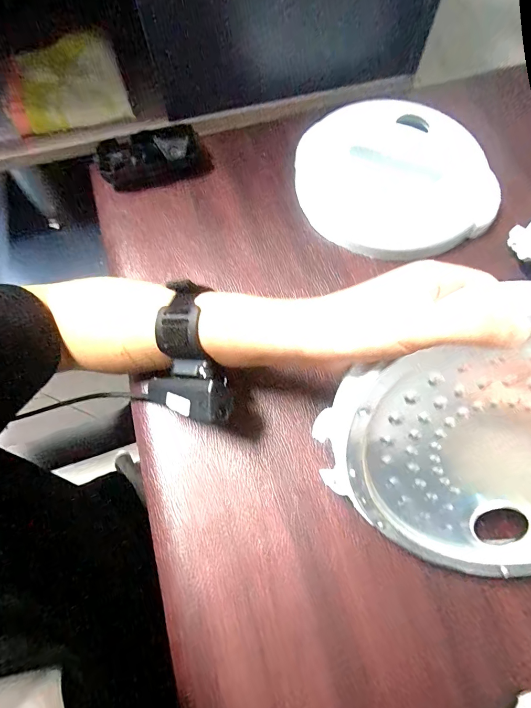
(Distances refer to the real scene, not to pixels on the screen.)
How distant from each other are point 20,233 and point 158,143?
0.26m

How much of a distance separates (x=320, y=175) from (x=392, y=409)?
0.913 feet

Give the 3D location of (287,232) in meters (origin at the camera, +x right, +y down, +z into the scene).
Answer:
(0.023, -0.129, 0.386)

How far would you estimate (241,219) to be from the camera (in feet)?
1.28

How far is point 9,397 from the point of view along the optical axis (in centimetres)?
28.4

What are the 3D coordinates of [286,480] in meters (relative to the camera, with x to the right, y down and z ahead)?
(0.017, 0.104, 0.299)

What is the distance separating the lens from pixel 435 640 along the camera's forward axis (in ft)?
0.85

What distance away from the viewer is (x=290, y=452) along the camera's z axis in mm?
308

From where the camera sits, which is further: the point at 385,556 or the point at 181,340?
the point at 385,556

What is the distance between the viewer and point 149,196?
1.325 feet

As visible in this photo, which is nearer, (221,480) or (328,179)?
(221,480)

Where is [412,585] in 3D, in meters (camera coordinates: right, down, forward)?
(0.110, 0.174, 0.273)

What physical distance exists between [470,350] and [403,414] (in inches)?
2.19

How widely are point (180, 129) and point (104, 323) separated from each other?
0.894 ft

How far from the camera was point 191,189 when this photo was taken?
1.331ft

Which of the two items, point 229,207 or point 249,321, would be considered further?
point 229,207

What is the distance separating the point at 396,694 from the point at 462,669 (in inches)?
1.93

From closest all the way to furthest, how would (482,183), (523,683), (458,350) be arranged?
(458,350) → (523,683) → (482,183)

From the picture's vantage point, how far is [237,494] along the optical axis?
29.8 cm

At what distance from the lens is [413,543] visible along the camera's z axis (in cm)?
25.8

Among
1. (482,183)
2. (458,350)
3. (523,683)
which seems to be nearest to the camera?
(458,350)

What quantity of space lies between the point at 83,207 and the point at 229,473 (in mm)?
447

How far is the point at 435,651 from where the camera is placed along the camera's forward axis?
258mm
